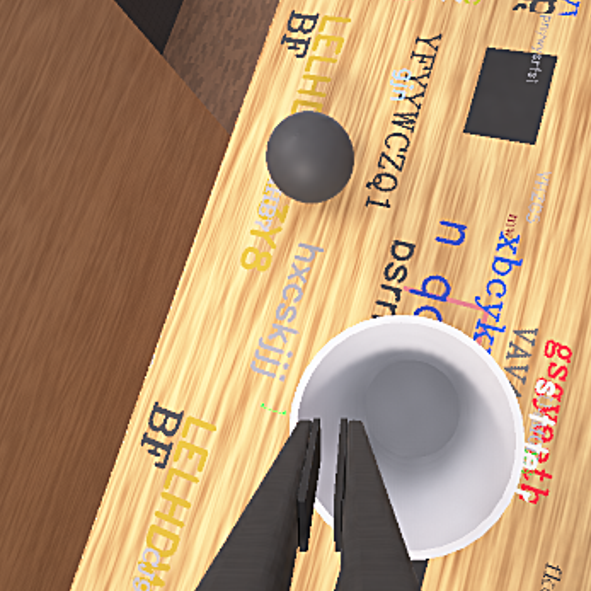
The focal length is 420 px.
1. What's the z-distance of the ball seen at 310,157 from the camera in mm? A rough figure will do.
around 241 mm
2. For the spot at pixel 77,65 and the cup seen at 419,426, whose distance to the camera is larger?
the spot at pixel 77,65
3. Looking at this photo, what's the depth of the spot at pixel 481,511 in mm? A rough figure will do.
around 148 mm
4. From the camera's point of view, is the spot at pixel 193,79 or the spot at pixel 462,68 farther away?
the spot at pixel 193,79
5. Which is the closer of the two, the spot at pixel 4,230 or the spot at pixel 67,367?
the spot at pixel 4,230
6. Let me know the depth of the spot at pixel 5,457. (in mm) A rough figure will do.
around 635 mm
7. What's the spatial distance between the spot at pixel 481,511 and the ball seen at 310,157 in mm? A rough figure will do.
around 195 mm
